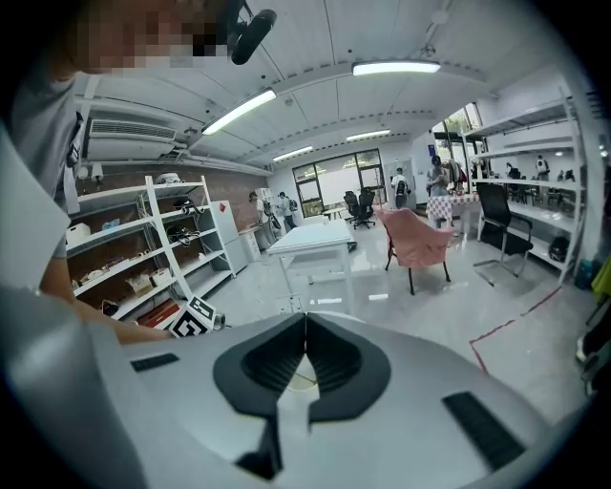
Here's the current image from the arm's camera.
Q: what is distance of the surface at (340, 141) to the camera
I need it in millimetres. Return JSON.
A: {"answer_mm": 3959}
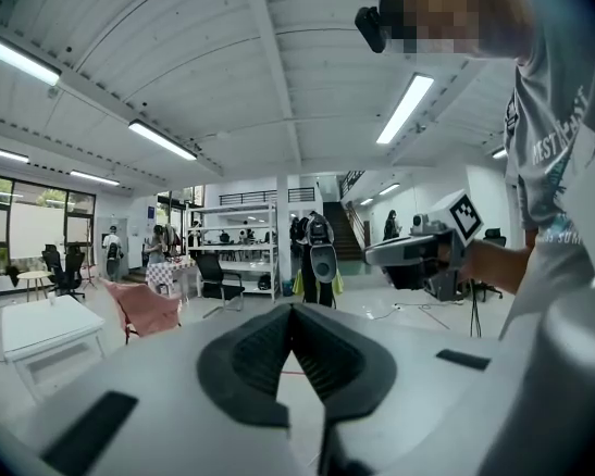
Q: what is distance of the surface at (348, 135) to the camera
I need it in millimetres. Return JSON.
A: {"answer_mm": 2378}
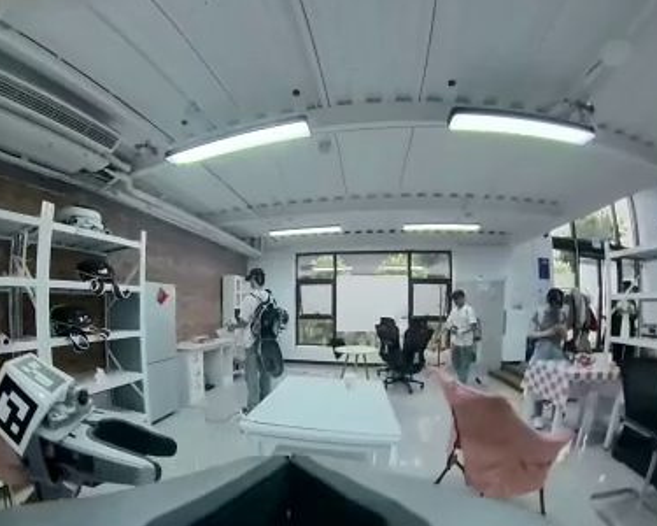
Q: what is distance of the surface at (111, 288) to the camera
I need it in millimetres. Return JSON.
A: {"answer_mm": 1711}
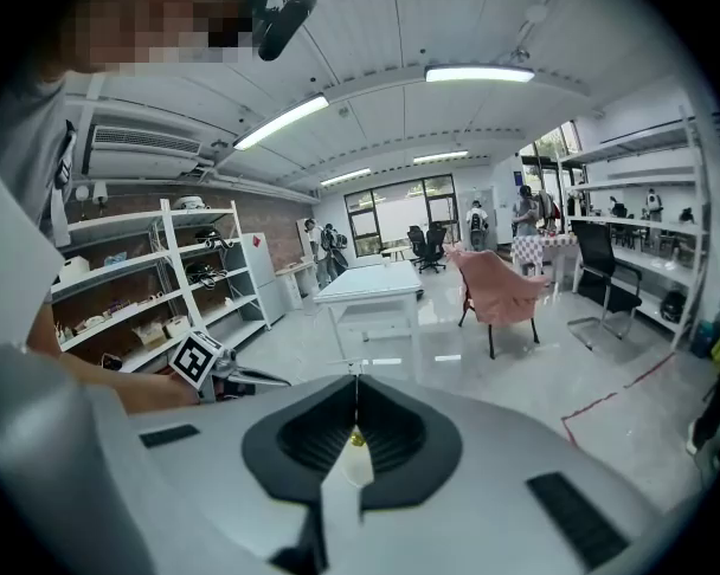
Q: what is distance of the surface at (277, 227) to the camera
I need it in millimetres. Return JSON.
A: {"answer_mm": 3771}
